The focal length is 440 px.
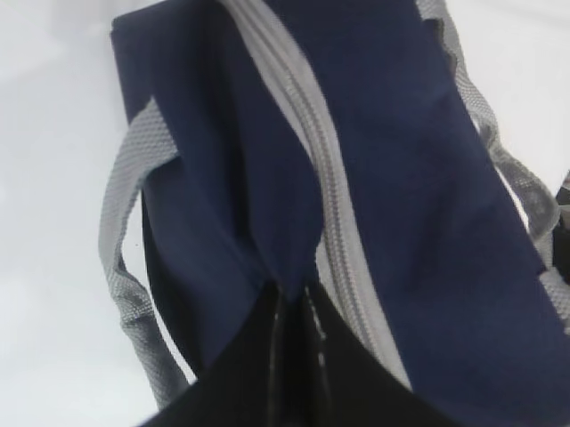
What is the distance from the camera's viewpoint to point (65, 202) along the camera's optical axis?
35.8 centimetres

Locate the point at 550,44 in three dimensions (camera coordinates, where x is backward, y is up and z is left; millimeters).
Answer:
(-351, 123, -211)

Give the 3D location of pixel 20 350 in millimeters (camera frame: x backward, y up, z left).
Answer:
(-355, -122, 213)

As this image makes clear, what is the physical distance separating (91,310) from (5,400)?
100 mm

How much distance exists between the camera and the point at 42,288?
357mm

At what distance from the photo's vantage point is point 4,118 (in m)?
0.364

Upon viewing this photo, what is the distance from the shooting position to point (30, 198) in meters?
0.360

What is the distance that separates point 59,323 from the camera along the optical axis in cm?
35.4

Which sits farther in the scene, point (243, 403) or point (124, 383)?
point (124, 383)

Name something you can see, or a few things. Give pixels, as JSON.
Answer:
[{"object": "zipper", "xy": [320, 133]}]

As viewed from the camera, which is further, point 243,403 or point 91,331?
point 91,331

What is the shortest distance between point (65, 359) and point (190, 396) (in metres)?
0.340

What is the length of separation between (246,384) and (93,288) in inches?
12.63

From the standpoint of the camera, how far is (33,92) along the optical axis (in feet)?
1.196

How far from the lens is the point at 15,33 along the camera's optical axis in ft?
1.204

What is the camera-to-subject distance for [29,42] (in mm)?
366

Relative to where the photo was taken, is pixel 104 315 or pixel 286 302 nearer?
pixel 286 302

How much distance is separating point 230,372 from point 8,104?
1.241 ft
